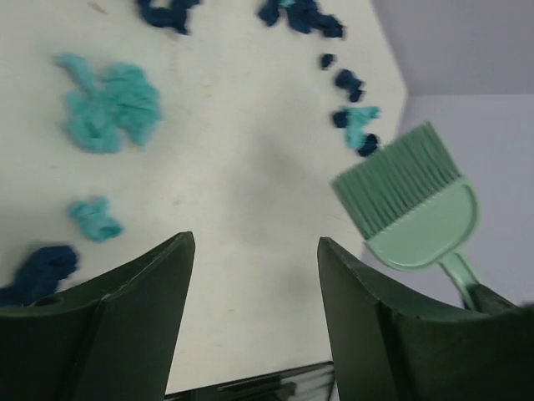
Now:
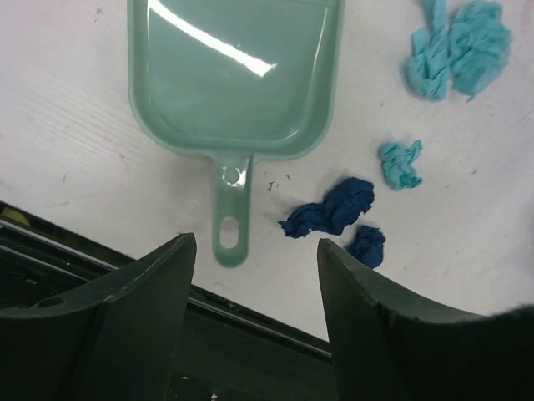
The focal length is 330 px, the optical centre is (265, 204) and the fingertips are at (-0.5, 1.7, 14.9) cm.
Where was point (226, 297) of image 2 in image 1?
out of view
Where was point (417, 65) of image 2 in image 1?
[79, 125]
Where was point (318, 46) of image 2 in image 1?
out of view
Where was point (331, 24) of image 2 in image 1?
out of view
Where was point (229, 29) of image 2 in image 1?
out of view
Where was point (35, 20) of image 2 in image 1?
out of view
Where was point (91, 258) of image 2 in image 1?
out of view
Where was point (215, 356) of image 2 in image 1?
out of view
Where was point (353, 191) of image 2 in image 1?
[42, 265]
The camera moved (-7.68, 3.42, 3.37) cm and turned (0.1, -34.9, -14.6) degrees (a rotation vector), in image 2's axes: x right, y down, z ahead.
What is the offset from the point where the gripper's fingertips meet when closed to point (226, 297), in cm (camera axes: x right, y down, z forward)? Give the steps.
In image 1: out of view, so can't triangulate
Depth ≈ 29.4 cm
Right of the camera = (x - centre x) * depth / focal length = (226 - 265) * 29.4 / 330 = -3.5 cm
Down from the camera = (y - centre y) * depth / focal length = (297 - 204) * 29.4 / 330 = 8.3 cm
From the fingertips = (right, down, depth) - fingertips = (-3.5, 8.3, 29.4) - (-0.5, 1.7, 14.9) = (-3.0, 6.6, 14.5) cm
Between the fingers? no
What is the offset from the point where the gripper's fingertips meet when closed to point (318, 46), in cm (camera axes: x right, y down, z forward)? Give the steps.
In image 1: out of view, so can't triangulate
Depth ≈ 24.4 cm
Right of the camera = (x - centre x) * depth / focal length = (318 - 265) * 24.4 / 330 = 3.9 cm
Down from the camera = (y - centre y) * depth / focal length = (46 - 204) * 24.4 / 330 = -11.7 cm
From the fingertips = (right, down, depth) - fingertips = (3.9, -11.7, 24.4) - (-0.5, 1.7, 14.9) = (4.4, -13.4, 9.5) cm
Between the fingers? no
